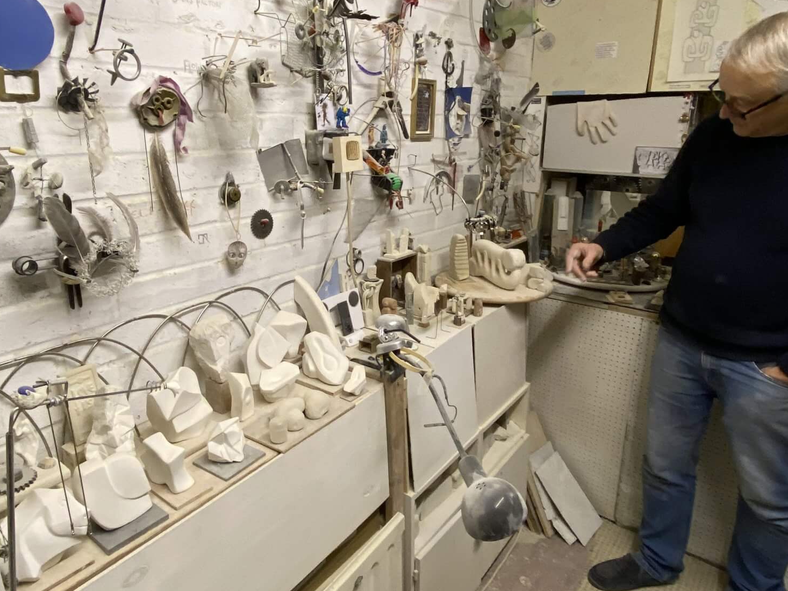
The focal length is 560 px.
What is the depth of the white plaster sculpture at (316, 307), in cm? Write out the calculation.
Edge pixels: (297, 276), (337, 345)
Actual size ≈ 17.8 cm
Apparent size = √((337 - 297)² + (345 - 276)²) = 80 px
Depth = focal length × actual size / apparent size = 560 × 17.8 / 80 = 124.6 cm
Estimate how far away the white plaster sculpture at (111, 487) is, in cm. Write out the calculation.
Edge pixels: (75, 497), (141, 463)
Actual size ≈ 10.2 cm
Apparent size = √((141 - 75)² + (497 - 463)²) = 74 px
Depth = focal length × actual size / apparent size = 560 × 10.2 / 74 = 77.2 cm
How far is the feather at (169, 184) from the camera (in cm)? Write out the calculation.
Edge pixels: (153, 139), (187, 239)
Actual size ≈ 20.0 cm
Apparent size = √((187 - 153)² + (239 - 139)²) = 106 px
Depth = focal length × actual size / apparent size = 560 × 20.0 / 106 = 105.7 cm
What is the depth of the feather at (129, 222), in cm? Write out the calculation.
Edge pixels: (113, 195), (139, 260)
Actual size ≈ 12.4 cm
Apparent size = √((139 - 113)² + (260 - 195)²) = 70 px
Depth = focal length × actual size / apparent size = 560 × 12.4 / 70 = 99.2 cm
